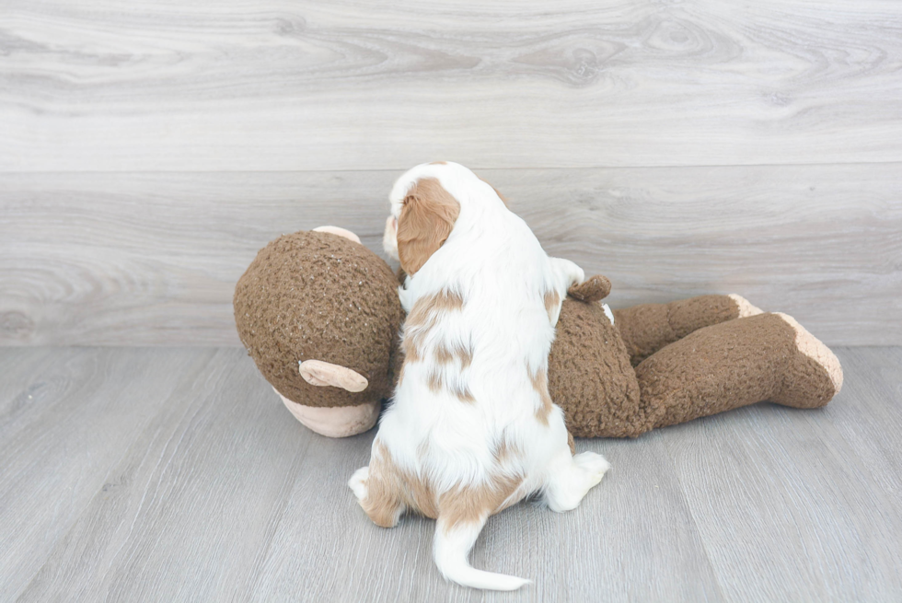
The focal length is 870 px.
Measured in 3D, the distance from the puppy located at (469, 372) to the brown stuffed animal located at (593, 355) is 148 mm.
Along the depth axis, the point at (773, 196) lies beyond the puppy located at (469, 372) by 191 mm.
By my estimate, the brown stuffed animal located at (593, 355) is 750 mm from the camera.
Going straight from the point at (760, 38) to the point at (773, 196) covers 150 mm.
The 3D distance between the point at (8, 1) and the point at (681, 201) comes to 675 mm.
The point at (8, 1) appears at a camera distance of 832 mm.
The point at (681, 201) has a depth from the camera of 846 mm.
